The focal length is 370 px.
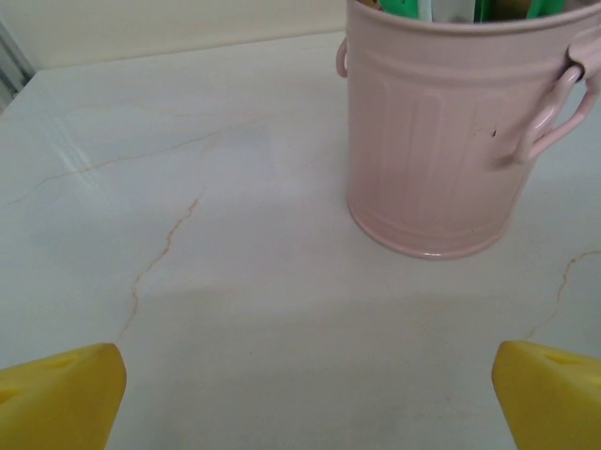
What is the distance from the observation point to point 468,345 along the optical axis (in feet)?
0.517

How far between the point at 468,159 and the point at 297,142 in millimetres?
144

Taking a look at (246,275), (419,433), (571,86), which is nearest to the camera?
(571,86)

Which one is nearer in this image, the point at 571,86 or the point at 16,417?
the point at 16,417

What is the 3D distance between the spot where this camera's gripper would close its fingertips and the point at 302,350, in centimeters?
7.4

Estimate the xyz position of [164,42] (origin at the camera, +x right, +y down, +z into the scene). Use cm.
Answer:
(-15.5, -20.7, 41.6)

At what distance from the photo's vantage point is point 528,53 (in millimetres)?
107

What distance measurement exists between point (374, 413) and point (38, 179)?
0.276m

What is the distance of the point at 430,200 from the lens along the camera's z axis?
0.158 m

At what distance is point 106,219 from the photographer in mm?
233

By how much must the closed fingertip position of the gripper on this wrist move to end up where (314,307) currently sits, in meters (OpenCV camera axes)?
(0.005, 0.005, 0.084)

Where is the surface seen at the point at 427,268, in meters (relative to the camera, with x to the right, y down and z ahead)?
(0.063, 0.022, 0.184)

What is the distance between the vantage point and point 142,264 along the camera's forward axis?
0.206 meters

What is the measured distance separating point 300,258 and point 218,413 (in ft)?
0.272

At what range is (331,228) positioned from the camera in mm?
208

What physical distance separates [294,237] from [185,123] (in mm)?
154

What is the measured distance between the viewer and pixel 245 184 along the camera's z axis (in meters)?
0.240

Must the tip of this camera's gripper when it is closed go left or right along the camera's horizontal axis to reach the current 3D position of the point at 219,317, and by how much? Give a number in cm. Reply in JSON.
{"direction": "left", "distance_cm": 4.1}

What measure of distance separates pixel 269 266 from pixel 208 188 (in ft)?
0.255

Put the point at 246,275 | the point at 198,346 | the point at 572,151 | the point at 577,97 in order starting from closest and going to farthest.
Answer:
1. the point at 198,346
2. the point at 246,275
3. the point at 572,151
4. the point at 577,97

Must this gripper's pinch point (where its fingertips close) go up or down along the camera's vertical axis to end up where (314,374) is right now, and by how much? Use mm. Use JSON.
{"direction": "down", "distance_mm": 29}

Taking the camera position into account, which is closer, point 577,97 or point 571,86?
point 571,86

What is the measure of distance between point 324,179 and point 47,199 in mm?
191

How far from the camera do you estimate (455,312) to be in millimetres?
168

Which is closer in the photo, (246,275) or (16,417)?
(16,417)

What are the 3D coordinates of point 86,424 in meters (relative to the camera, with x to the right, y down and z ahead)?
(-0.047, 0.044, 0.080)

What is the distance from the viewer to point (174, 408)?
15.4 centimetres
